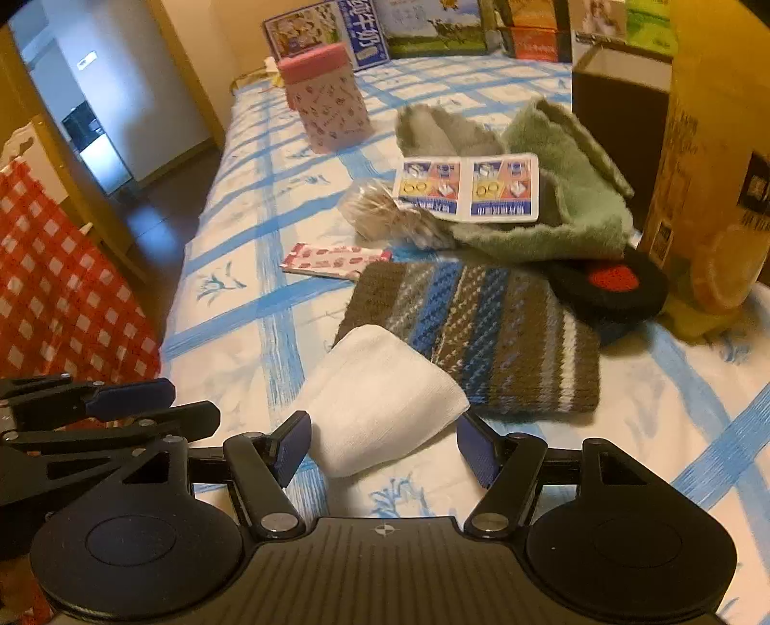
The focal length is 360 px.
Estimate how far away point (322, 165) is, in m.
0.394
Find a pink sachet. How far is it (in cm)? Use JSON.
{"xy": [332, 260], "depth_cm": 27.2}
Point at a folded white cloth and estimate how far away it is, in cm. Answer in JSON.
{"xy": [380, 399], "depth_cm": 16.3}
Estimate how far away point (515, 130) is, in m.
0.210
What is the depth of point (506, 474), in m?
0.074
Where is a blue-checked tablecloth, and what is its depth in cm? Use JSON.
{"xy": [231, 337], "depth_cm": 25.3}
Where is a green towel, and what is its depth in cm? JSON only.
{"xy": [568, 202], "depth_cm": 20.4}
